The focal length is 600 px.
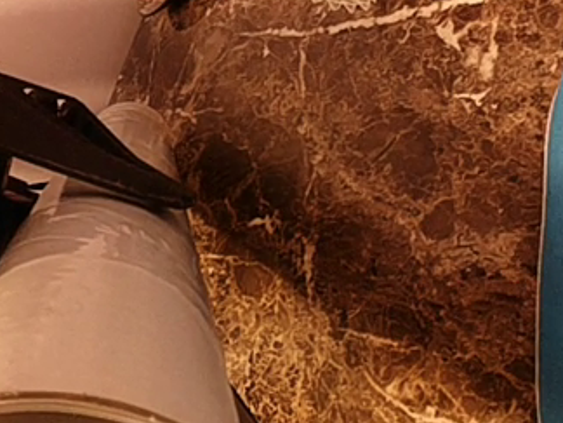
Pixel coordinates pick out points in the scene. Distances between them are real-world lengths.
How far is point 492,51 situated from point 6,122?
180 millimetres

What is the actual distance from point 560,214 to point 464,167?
0.06 meters

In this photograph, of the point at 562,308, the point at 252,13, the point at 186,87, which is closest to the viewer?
the point at 562,308

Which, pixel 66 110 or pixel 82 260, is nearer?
pixel 82 260

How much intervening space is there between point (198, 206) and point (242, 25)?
13.2 centimetres

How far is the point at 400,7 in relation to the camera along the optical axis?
27.2 centimetres

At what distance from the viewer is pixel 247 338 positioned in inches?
12.16

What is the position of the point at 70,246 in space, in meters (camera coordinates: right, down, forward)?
(-0.049, 0.008, 0.131)

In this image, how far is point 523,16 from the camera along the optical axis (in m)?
0.21

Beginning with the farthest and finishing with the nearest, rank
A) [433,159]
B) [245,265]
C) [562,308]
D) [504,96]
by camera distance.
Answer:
[245,265], [433,159], [504,96], [562,308]

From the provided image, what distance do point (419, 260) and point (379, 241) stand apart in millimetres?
25

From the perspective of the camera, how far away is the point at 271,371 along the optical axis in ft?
0.94

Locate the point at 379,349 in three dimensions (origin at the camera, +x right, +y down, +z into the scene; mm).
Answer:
(40, 55, 233)

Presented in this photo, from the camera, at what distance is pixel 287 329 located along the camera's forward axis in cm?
28.4

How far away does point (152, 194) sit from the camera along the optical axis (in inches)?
7.20

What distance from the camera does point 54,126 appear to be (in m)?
0.17

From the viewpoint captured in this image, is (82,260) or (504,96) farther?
(504,96)

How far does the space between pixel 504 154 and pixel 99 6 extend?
0.56 m

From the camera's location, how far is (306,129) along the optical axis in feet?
1.02

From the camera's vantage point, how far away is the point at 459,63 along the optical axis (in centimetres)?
23.4

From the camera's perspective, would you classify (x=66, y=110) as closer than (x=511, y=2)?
Yes

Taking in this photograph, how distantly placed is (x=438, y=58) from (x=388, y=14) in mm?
48

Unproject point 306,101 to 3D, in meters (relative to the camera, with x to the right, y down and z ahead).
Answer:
(0.014, -0.059, 0.318)
